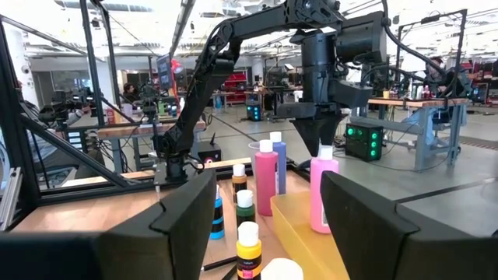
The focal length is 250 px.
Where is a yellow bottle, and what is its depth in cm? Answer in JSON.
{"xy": [250, 267], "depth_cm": 32.9}
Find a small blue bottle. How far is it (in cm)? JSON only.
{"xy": [281, 168], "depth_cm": 57.0}
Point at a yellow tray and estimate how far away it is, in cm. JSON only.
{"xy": [299, 241], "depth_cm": 35.3}
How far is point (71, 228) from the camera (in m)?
0.531
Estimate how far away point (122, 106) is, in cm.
221.5
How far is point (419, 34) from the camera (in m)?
3.599
